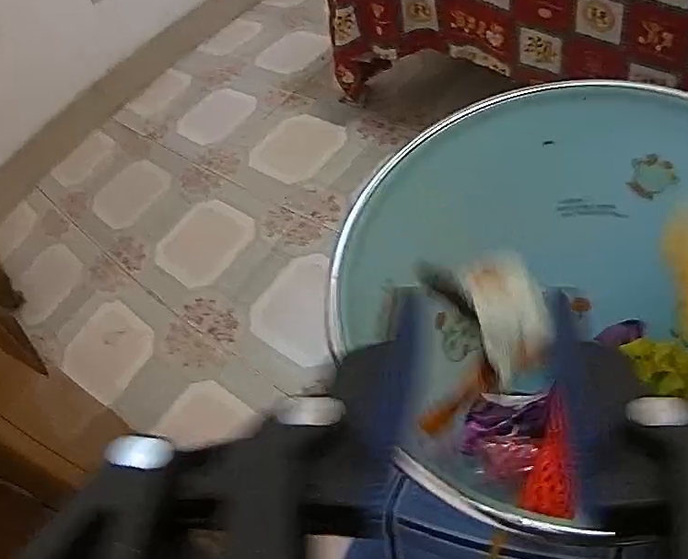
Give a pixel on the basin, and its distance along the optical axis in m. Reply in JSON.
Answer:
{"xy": [573, 147], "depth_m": 0.285}

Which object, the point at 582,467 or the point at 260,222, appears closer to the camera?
the point at 582,467

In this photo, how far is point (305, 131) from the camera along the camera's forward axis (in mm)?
1248

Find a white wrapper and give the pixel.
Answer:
(504, 311)

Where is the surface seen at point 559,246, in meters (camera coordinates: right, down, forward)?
(0.135, -0.019, 0.341)

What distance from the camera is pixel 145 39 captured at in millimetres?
1507

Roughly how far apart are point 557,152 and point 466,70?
102.9cm

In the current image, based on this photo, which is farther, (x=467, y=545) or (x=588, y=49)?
(x=588, y=49)

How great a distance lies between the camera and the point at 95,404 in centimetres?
73.7

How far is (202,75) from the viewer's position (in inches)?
59.90

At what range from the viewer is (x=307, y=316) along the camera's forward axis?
968 mm

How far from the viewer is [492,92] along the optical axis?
115.8 cm

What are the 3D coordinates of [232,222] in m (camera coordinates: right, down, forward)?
(-0.228, -0.108, 1.140)

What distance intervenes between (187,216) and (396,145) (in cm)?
47.1

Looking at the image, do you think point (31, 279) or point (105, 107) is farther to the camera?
point (105, 107)

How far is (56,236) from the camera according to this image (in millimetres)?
1269

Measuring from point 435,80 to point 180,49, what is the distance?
2.785 feet

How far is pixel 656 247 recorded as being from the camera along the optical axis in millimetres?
308

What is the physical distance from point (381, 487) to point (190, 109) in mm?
1484
